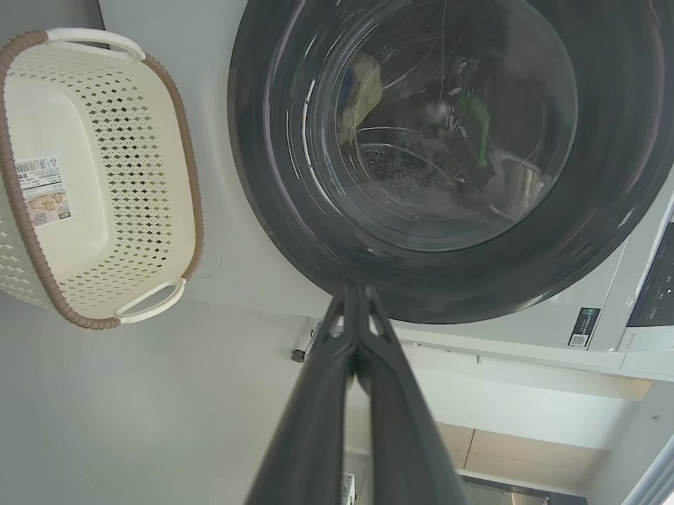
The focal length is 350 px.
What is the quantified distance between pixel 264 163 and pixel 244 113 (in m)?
0.06

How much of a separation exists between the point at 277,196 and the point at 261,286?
0.560 feet

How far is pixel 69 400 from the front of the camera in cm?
51.1

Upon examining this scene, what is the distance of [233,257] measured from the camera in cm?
53.0

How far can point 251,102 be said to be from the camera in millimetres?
396

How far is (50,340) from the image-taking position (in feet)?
1.57

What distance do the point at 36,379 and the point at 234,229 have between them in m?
0.33

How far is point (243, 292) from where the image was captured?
1.827 feet

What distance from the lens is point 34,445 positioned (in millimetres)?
461

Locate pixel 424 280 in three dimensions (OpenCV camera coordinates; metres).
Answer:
(0.114, 0.038, 0.443)

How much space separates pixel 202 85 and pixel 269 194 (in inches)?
6.22

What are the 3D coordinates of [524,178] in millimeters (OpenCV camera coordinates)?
(218, -86, 385)

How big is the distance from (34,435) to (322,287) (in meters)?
0.43

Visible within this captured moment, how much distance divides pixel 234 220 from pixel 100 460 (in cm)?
46.3

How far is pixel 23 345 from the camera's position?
0.44 m

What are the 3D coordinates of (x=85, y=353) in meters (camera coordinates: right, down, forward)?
(-0.386, 0.156, 0.534)

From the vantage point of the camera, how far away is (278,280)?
531 mm

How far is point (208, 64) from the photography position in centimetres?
41.0
